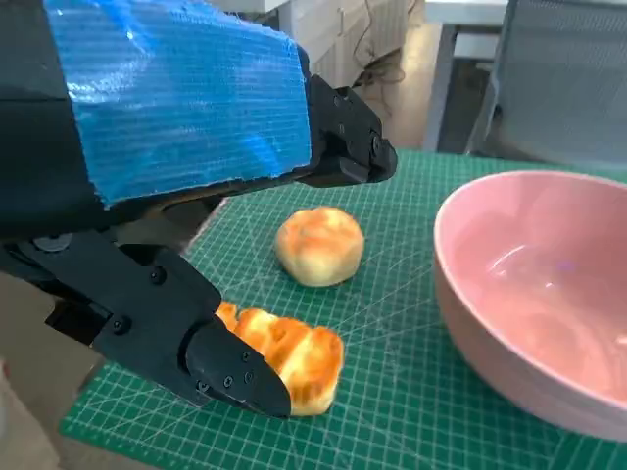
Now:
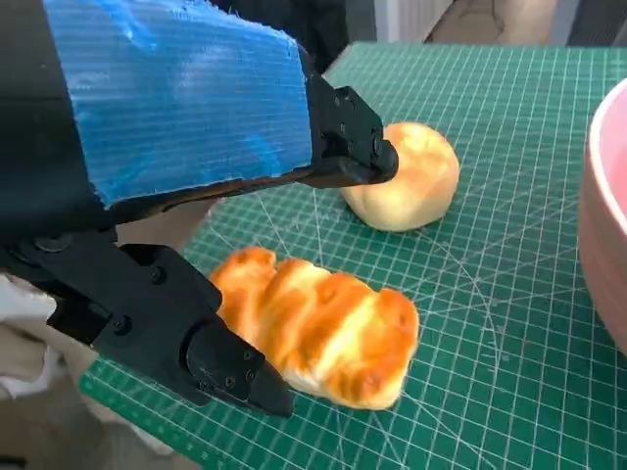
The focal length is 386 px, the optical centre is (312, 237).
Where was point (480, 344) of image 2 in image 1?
[384, 362]
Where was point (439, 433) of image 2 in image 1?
[360, 425]
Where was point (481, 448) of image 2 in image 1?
[388, 431]
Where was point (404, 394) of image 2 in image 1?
[335, 402]
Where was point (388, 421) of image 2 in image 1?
[326, 421]
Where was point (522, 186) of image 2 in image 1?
[406, 252]
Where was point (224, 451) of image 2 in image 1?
[202, 462]
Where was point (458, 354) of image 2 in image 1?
[369, 371]
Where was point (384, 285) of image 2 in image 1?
[316, 326]
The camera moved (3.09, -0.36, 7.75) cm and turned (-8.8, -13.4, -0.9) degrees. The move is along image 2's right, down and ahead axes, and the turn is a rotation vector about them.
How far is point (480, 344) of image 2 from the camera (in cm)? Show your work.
Match in image 1: (384, 362)
Lens distortion: small
With the camera's turn undone = (384, 362) rotated by (8.8, 13.4, 0.9) degrees = (477, 307)
Shift in y = 307 - 344 = -37 px
Pixels from centre = 307 - 237 = 70 px
Depth = (focal length * move down - pixels from centre * move ahead) / shift = (386 * (-0.36) - 70 * 7.75) / (-37) = (-138.96 - 542.5) / (-37) = -681.46 / (-37) = 18.4 cm
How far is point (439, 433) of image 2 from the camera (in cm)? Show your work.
Match in image 1: (360, 425)
Lens distortion: small
With the camera's turn undone = (360, 425) rotated by (8.8, 13.4, 0.9) degrees = (448, 366)
Shift in y = 366 - 433 = -67 px
Pixels from centre = 366 - 237 = 129 px
Depth = (focal length * move down - pixels from centre * move ahead) / shift = (386 * (-0.36) - 129 * 7.75) / (-67) = (-138.96 - 999.75) / (-67) = -1138.71 / (-67) = 17.0 cm
